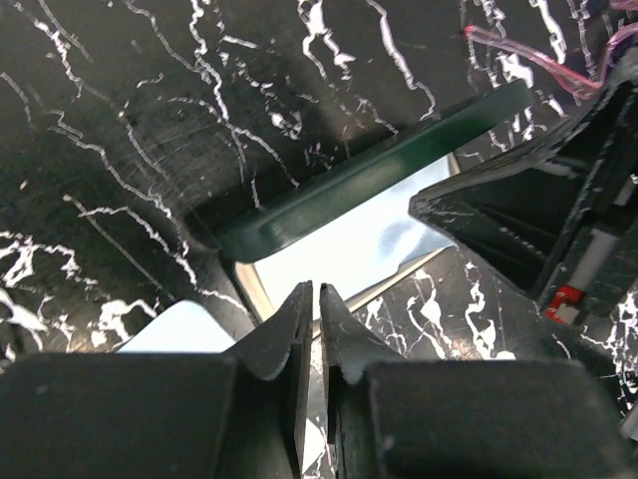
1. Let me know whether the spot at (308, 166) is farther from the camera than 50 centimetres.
No
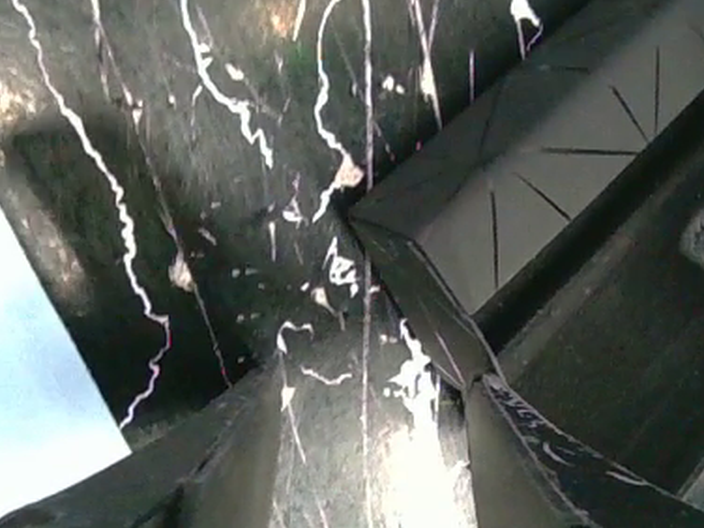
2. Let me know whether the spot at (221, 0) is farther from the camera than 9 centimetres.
Yes
